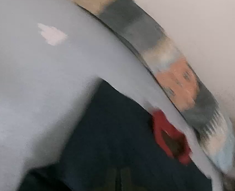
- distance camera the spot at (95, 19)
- The depth is 58.6 centimetres.
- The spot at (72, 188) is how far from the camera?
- Estimated at 16.8 centimetres.
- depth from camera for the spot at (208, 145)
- It's 67.0 centimetres away.
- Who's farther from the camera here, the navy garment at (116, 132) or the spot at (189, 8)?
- The spot at (189, 8), it's more distant.
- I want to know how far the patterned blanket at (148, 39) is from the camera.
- It's 57.8 centimetres away.
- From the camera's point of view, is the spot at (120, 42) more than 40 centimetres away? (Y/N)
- Y
